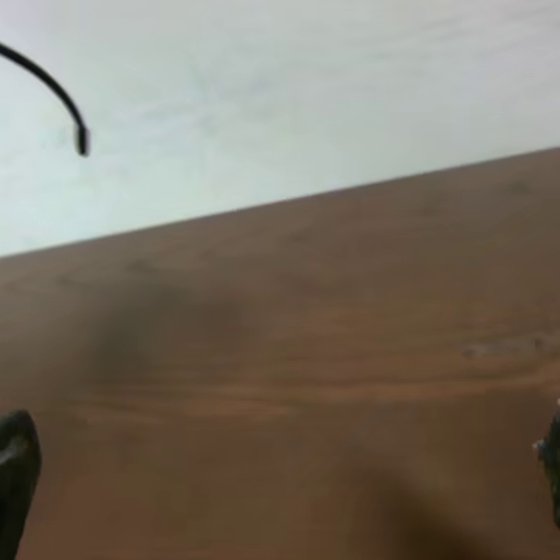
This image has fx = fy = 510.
(1) Along the direction of approach, how far does the brown side board at (291,364) lie ahead of the tips in mm? A rough figure will do.
Solution: Around 244 millimeters
(2) The brown side board at (291,364), left or right of the fingertips, and how much in mm? A rough figure will do.
Solution: Right: 6 millimeters
